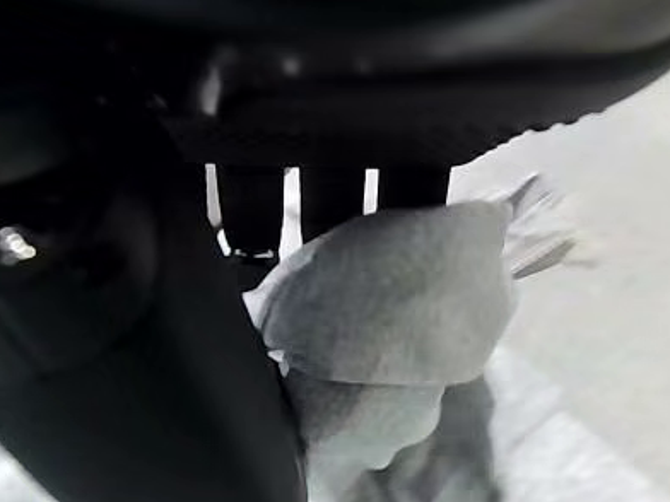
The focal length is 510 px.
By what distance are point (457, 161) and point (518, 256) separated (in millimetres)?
221

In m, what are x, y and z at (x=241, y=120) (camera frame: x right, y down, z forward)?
(-0.011, -0.015, 0.062)

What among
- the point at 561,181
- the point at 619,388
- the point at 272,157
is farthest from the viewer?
the point at 561,181

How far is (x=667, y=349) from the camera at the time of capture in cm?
22.2

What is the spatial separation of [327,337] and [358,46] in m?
0.044

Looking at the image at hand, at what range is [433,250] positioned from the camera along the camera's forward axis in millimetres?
90

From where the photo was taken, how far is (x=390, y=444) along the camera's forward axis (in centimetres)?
8.7

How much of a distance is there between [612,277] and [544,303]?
3.2cm

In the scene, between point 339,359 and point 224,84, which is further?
point 339,359

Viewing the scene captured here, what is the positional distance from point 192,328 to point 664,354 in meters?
0.228

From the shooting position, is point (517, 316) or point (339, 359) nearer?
point (339, 359)

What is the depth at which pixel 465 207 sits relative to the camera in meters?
0.090

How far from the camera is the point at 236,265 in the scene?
12.3cm

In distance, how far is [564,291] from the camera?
0.258 metres

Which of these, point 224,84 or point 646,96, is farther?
point 646,96

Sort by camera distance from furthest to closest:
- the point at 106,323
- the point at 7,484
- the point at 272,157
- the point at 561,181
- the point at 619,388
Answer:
1. the point at 561,181
2. the point at 619,388
3. the point at 7,484
4. the point at 272,157
5. the point at 106,323

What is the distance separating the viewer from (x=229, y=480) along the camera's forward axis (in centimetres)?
6.4

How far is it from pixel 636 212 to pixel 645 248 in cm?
2.4

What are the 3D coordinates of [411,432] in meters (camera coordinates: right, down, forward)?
(0.013, 0.032, 0.087)

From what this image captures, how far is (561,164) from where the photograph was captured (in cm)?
32.0

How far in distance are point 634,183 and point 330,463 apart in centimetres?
26.6

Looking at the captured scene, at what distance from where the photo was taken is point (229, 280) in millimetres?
61

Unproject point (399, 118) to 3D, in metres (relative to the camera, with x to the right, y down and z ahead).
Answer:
(0.008, -0.016, 0.065)
